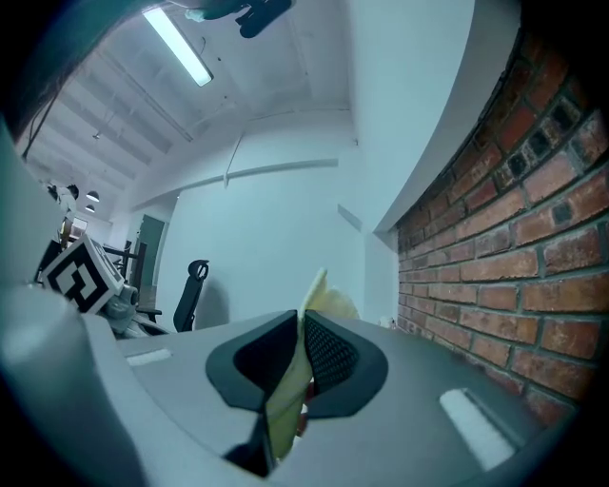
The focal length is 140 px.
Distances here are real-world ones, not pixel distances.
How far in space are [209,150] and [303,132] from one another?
1474 mm

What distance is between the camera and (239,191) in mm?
1401

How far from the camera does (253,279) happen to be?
1.106 m

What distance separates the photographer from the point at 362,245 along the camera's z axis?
893 mm

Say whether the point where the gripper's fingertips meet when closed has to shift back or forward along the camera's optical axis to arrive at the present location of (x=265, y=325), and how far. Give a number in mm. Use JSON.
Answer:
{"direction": "back", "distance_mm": 28}

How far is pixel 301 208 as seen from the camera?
3.882 ft

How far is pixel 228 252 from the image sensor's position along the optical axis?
1.230 meters

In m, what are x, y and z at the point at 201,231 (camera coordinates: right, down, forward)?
(-1.119, -0.088, 1.387)

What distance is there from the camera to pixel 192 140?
6.796ft

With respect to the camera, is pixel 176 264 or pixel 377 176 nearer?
pixel 377 176

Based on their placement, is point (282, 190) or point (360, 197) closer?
point (360, 197)

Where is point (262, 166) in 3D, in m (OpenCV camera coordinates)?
(-0.419, -0.748, 1.354)

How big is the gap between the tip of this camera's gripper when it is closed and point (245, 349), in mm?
57

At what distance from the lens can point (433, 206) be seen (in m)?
0.423

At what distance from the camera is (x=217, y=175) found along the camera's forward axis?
4.918 feet

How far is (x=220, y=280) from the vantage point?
1180 millimetres

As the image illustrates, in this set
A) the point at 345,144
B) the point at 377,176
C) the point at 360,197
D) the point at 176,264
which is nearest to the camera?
the point at 377,176

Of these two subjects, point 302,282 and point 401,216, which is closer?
point 401,216

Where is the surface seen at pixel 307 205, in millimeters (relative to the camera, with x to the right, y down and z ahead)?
(41, -282, 1178)

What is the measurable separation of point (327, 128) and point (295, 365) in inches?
72.46

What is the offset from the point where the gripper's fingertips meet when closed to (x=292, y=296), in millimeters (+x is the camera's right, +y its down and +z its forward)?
(-68, 357, 886)

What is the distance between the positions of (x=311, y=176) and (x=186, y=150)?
2.688 meters

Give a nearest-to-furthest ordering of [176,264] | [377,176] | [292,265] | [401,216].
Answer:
[401,216] → [377,176] → [292,265] → [176,264]

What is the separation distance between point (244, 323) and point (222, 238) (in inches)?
56.32

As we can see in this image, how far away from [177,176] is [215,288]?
2.070 meters

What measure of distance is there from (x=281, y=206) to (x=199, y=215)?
1.055 m

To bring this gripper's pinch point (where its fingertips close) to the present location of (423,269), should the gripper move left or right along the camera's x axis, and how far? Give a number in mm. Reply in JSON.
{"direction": "right", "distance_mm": 503}
